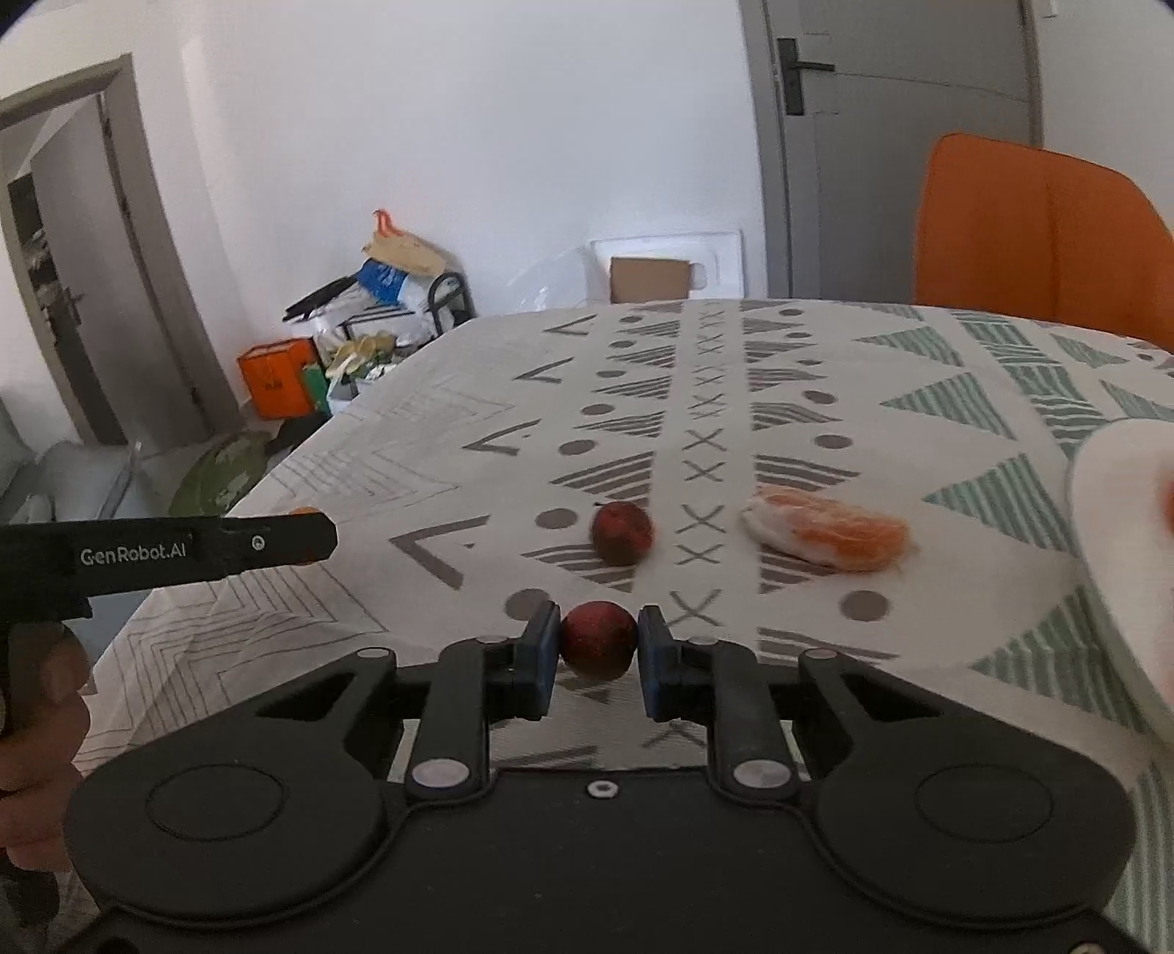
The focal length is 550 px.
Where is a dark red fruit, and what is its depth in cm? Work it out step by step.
Position in the image: (596, 637)
Edges: (598, 601), (598, 680)
Apparent size = 680 - 601 = 79 px
True size: about 1.9 cm
Distance from the camera = focal length * true size / apparent size = 550 * 1.9 / 79 = 13.2 cm
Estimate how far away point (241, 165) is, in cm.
161.2
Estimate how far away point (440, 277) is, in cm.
163.8
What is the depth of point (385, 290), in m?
1.596
